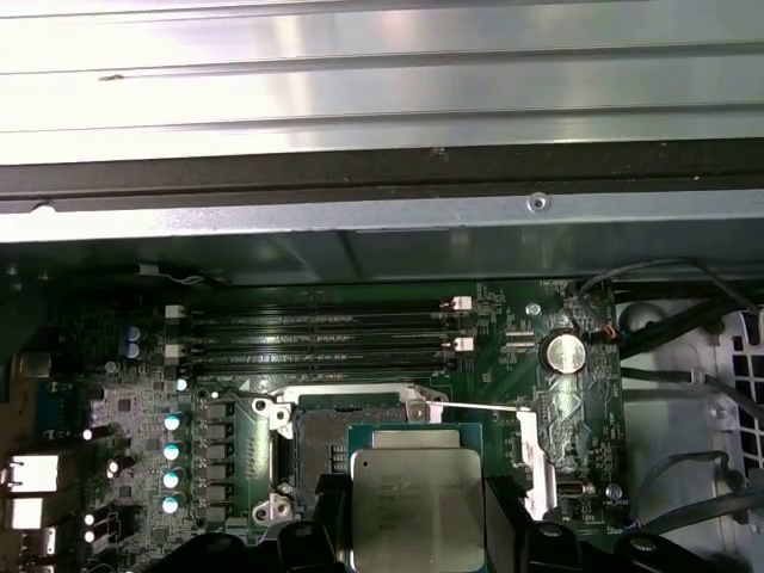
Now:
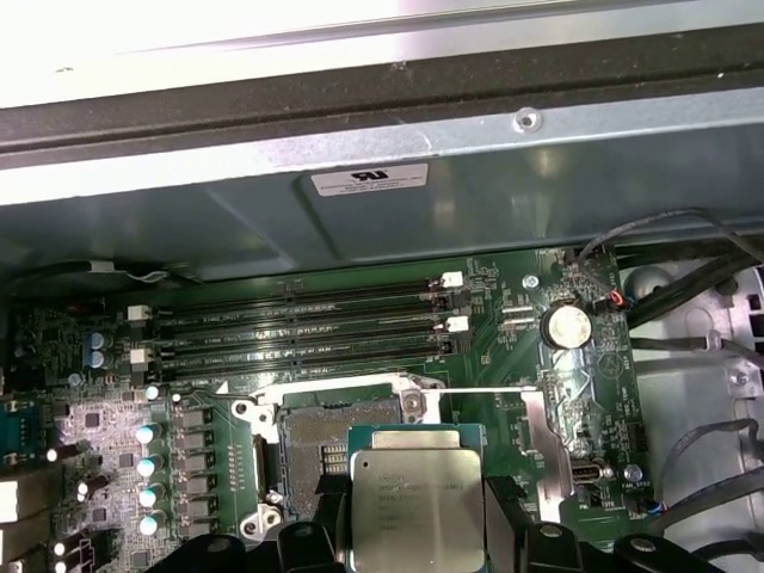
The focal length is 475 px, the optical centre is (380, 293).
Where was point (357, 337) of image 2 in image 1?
[371, 348]
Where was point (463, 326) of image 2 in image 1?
[469, 346]
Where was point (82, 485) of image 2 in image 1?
[113, 463]
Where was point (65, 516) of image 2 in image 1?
[94, 490]
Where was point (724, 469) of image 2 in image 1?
[698, 493]
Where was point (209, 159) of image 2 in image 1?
[280, 214]
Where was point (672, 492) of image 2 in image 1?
[647, 511]
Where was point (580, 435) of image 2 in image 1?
[568, 453]
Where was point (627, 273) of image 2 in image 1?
[623, 308]
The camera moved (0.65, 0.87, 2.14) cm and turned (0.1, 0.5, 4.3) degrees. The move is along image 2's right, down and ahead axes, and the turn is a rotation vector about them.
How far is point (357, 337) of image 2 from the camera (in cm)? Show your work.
Same point in image 1: (371, 348)
Lens distortion: small
With the camera's turn undone = (371, 348) rotated by (-0.1, -0.5, -4.3) degrees = (371, 350)
Disparity in x = 371 - 357 = 14 px
Pixels from centre = 371 - 380 = -9 px
Depth = (focal length * move right - pixels from centre * move ahead) / disparity = (475 * 0.65 - (-9) * 2.14) / 14 = (308.75 - (-19.26)) / 14 = 328.01 / 14 = 23.4 cm
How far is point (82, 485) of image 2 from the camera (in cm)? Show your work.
Same point in image 1: (113, 463)
Lens distortion: small
With the camera's turn undone = (113, 463) rotated by (-0.1, -0.5, -4.3) degrees = (121, 485)
Disparity in x = 121 - 82 = 39 px
Pixels from centre = 121 - 380 = -259 px
Depth = (focal length * move right - pixels from centre * move ahead) / disparity = (475 * 0.65 - (-259) * 2.14) / 39 = (308.75 - (-554.26)) / 39 = 863.01 / 39 = 22.1 cm
